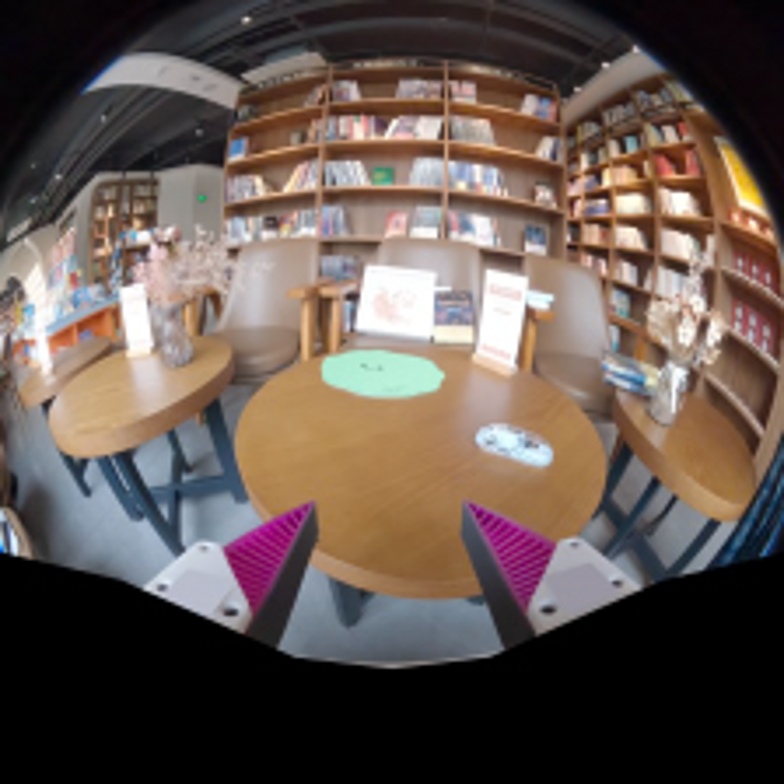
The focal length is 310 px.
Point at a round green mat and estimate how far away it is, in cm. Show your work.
Pixel: (383, 372)
Endpoints: (323, 374), (442, 374)
Size in the image = 442 - 323 = 119 px
True size ≈ 24.4 cm
Depth = focal length * true size / size in the image = 310 * 24.4 / 119 = 63.6 cm
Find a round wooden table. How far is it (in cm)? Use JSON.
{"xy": [351, 474], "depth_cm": 36.3}
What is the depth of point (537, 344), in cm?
119.6
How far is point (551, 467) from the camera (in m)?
0.381
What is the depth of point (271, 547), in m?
0.104
